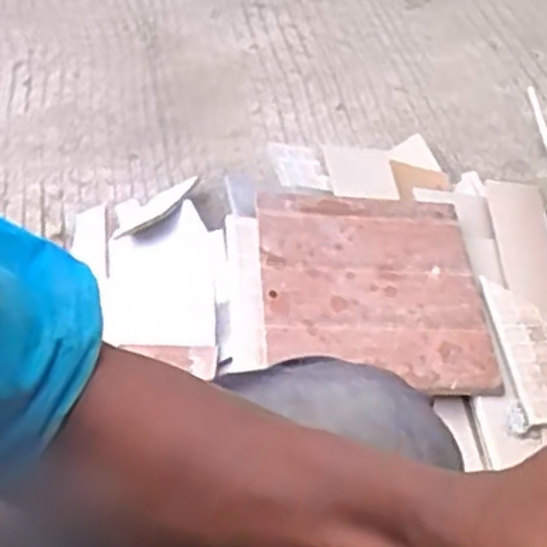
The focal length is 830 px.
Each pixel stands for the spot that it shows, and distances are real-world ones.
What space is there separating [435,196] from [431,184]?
37 mm

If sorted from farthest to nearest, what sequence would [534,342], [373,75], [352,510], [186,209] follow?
[373,75], [186,209], [534,342], [352,510]

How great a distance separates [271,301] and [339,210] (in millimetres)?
164

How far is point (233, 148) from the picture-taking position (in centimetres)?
127.7

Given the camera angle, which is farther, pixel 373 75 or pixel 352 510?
pixel 373 75

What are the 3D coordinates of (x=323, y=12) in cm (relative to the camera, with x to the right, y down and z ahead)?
(9.1, -46.2, 147.6)

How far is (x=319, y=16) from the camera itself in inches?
57.87

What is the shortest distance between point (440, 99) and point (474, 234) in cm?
35.9

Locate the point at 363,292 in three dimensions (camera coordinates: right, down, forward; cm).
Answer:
(10.0, 2.1, 91.1)

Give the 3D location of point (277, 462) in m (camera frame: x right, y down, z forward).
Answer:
(0.002, 0.073, 0.320)

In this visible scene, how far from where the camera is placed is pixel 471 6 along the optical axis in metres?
1.43

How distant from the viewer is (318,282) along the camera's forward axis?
2.945 feet

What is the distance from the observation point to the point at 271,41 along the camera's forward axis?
1438 millimetres

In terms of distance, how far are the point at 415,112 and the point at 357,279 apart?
467mm

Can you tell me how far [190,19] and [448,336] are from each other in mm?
890

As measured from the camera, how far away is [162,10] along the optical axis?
1.53 meters

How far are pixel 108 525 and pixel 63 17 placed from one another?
1376 millimetres

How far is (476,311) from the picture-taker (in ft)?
2.92

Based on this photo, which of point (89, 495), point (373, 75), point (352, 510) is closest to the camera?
point (352, 510)

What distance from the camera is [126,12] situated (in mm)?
1544

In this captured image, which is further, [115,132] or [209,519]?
[115,132]

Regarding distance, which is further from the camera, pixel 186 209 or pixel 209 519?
pixel 186 209

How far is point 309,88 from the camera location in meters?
1.35
